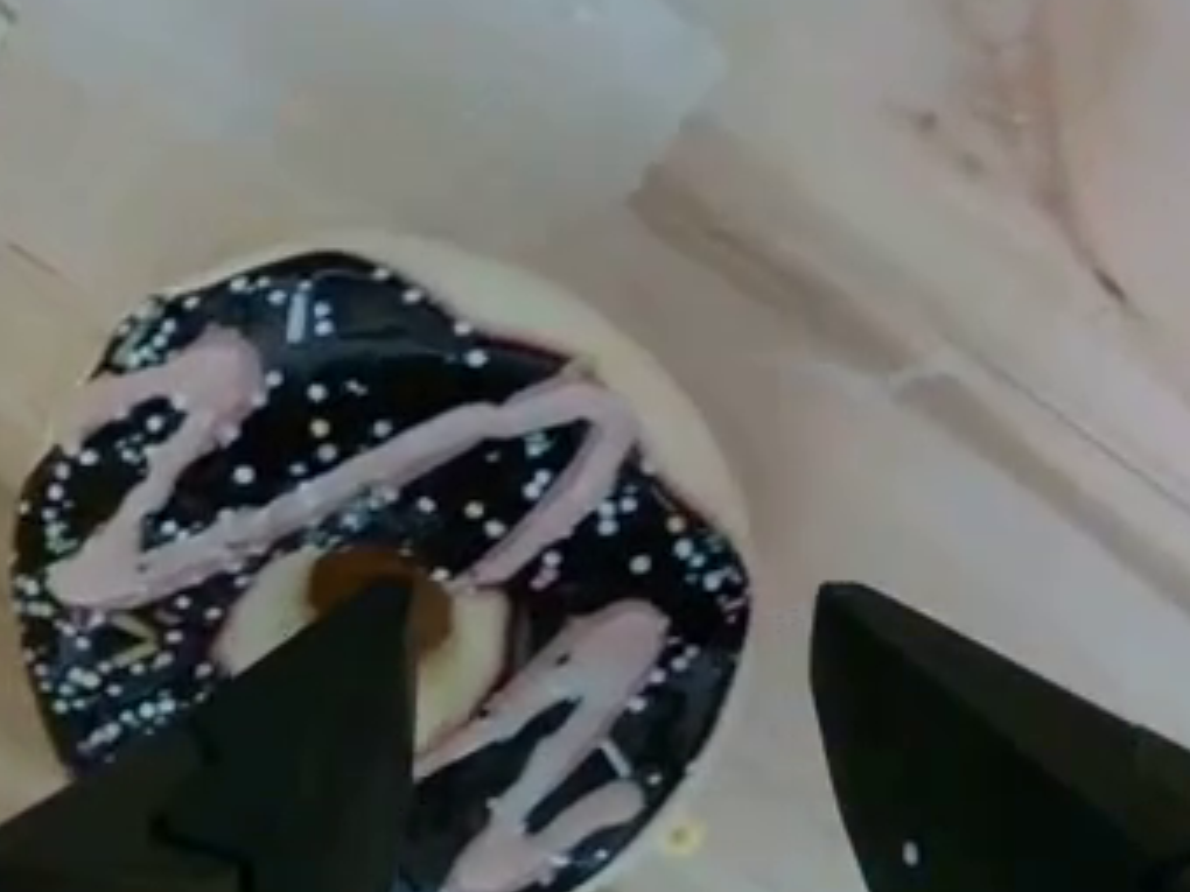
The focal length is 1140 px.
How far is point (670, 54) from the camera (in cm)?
12.8
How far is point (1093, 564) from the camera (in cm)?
14.0
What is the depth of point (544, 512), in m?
0.11
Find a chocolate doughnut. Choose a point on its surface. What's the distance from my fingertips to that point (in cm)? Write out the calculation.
Where the fingertips would meet: pixel (622, 625), depth ≈ 10.9 cm
Chocolate doughnut: pixel (327, 439), depth ≈ 11.0 cm
Forward = object depth − fingertip depth = 11.0 − 10.9 = 0.1 cm
Right of the fingertips ≈ -2.8 cm
Down from the fingertips ≈ -1.8 cm
Total distance = √(forward² + right² + down²) = √(0.1² + (-2.8)² + (-1.8)²) = 3.3 cm
